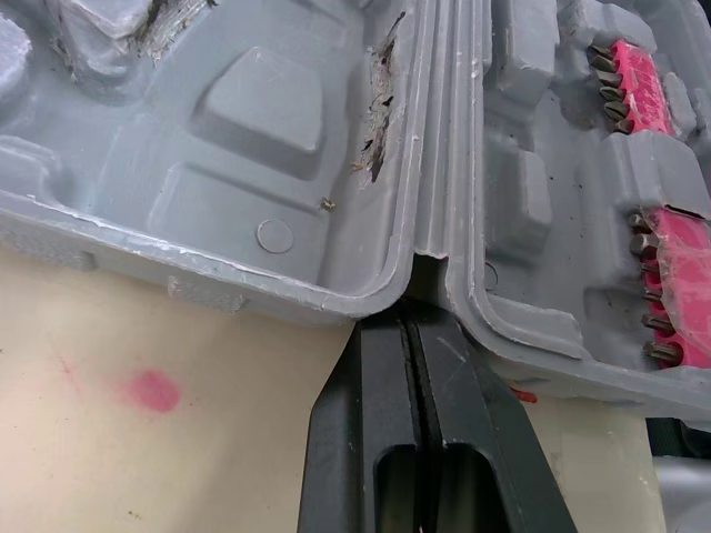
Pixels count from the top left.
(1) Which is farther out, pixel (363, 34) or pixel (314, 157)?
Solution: Pixel (363, 34).
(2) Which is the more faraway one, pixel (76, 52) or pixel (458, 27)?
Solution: Pixel (458, 27).
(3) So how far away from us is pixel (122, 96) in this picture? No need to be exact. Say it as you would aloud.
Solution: Eighty-nine millimetres.
